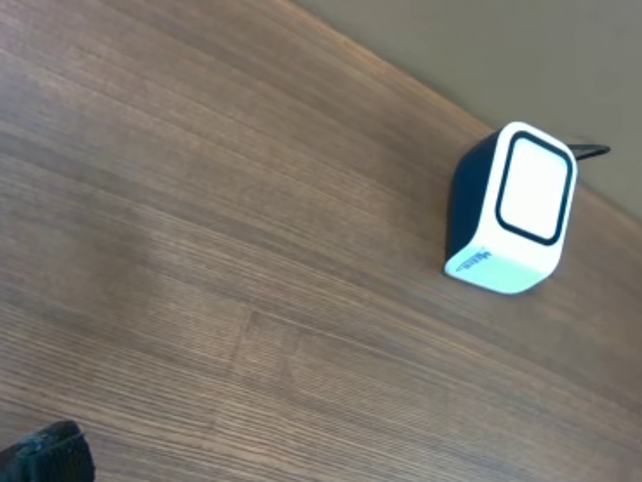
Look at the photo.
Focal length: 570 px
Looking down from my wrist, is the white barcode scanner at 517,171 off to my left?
no

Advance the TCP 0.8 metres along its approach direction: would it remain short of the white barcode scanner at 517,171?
no

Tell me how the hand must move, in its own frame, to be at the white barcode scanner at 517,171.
right 0.116 metres, down 0.070 metres and forward 0.368 metres

